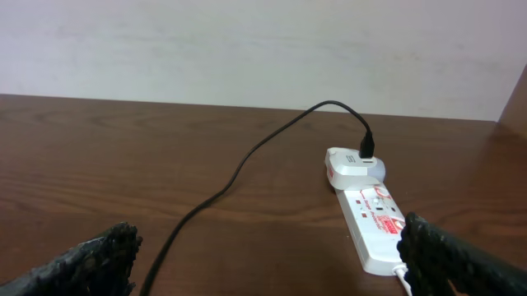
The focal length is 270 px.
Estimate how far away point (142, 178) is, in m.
0.387
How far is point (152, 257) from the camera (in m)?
0.275
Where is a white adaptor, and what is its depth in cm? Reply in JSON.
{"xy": [374, 216], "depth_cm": 30.4}
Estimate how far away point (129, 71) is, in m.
0.578
